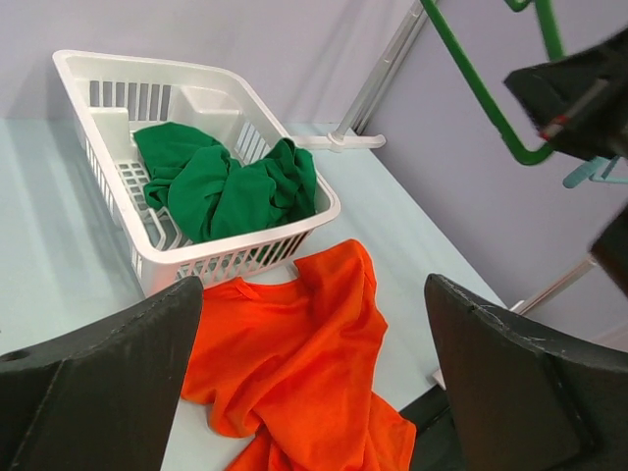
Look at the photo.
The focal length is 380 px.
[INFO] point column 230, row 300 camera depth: 0.55 metres
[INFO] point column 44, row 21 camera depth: 0.56 metres
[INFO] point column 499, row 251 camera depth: 0.90 metres
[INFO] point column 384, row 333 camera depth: 0.62 metres
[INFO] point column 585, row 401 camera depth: 0.06 metres
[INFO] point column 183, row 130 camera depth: 0.69 metres
